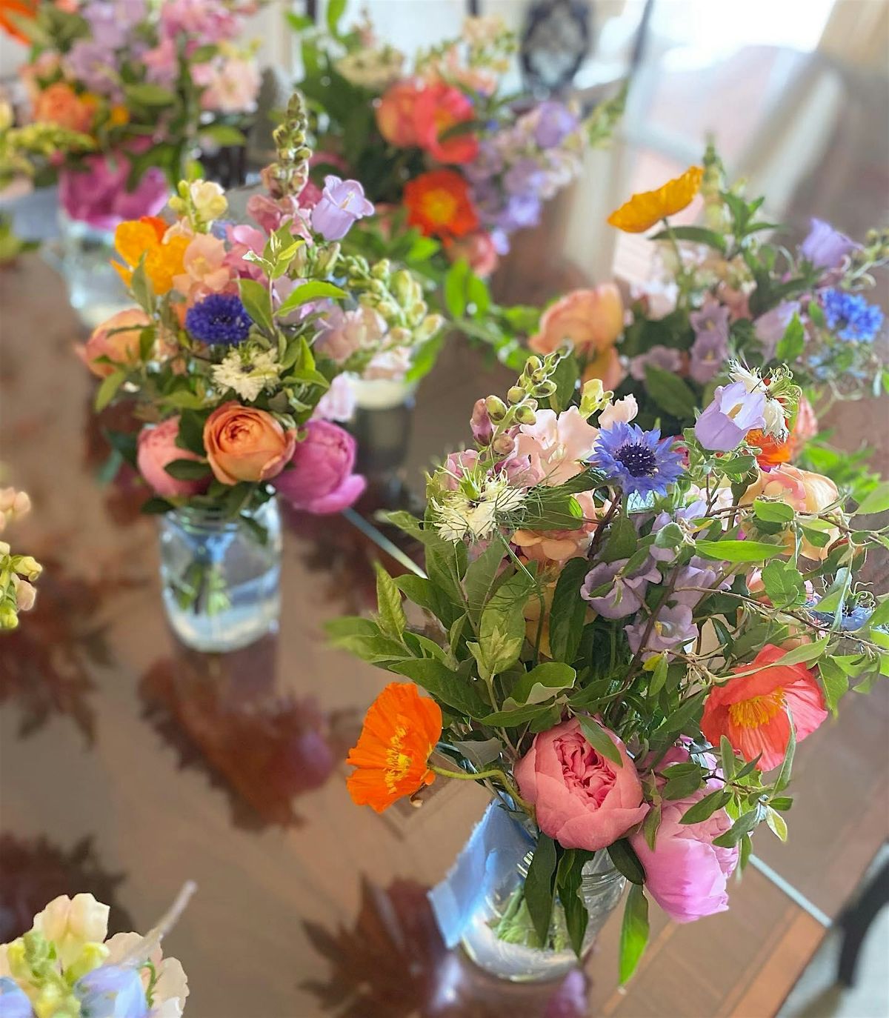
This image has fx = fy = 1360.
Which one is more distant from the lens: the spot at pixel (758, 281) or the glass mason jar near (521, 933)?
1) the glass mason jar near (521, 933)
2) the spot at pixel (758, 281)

2

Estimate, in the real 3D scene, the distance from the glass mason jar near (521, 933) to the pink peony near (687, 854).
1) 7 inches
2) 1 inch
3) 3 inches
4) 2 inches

1

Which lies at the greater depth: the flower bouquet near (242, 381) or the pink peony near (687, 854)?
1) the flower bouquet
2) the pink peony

1

